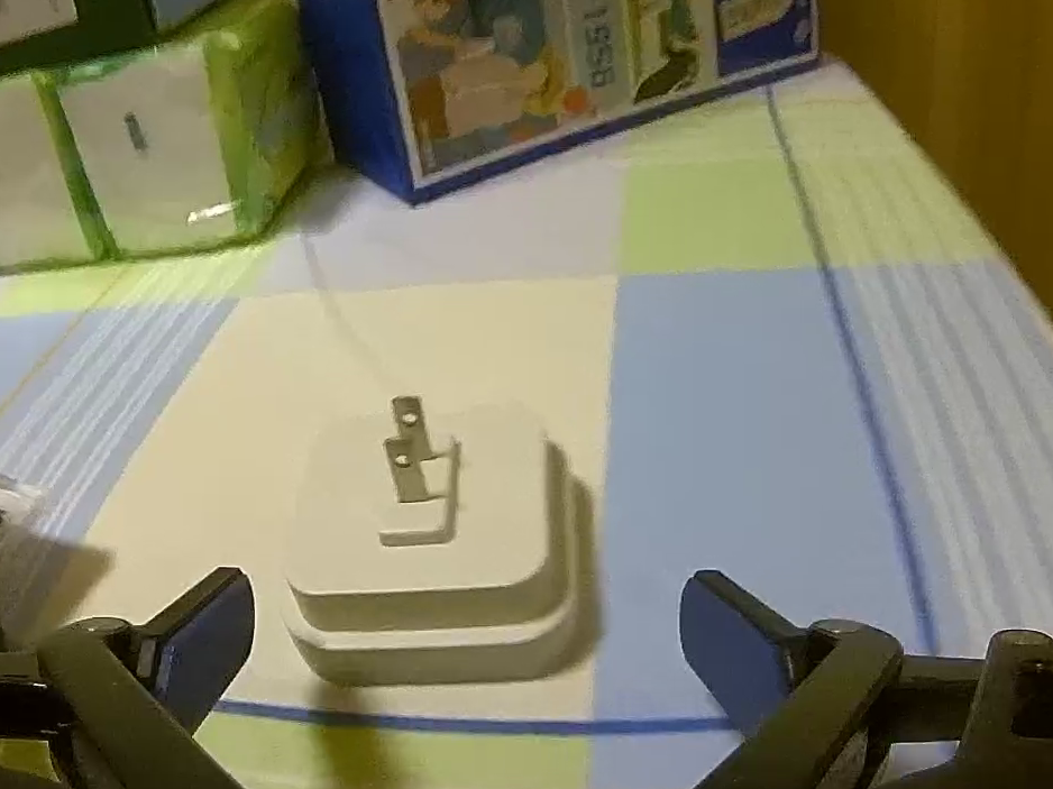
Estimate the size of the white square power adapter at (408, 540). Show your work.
True size ~ 6.2 cm
Endpoints: (290, 544), (577, 535)
Size in pixels = sqrt((577 - 290)**2 + (544 - 535)**2) = 287 px
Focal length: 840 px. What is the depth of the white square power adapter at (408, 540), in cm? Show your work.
Depth = focal length * true size / size in pixels = 840 * 6.2 / 287 = 18.1 cm
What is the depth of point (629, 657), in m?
0.174
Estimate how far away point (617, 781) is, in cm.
15.1
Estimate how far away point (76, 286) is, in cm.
35.8
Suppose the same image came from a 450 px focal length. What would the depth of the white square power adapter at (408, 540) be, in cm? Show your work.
Depth = focal length * true size / size in pixels = 450 * 6.2 / 287 = 9.7 cm
